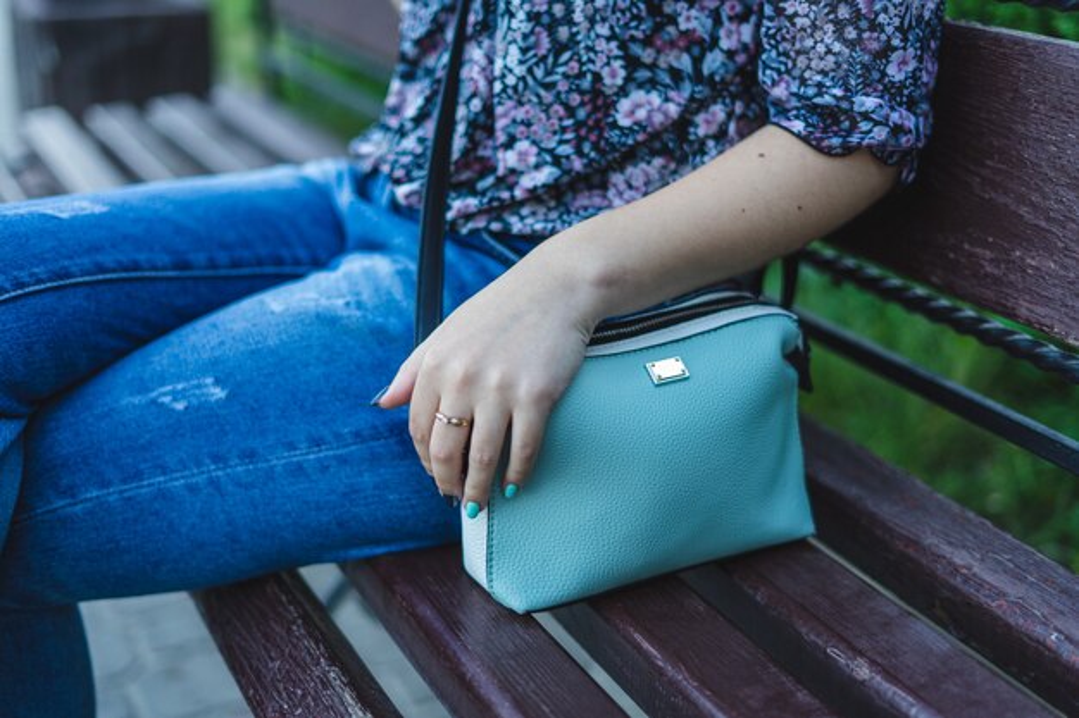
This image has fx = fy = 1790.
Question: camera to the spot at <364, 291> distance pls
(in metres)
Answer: 1.082 m

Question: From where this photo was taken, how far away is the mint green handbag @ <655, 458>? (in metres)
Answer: 0.962 m

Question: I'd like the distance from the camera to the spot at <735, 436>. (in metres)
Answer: 0.992 m

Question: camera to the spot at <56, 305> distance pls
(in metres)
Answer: 1.068 m

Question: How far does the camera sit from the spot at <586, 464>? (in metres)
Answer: 0.953 m

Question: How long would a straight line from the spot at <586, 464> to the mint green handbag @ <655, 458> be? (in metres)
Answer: 0.039 m

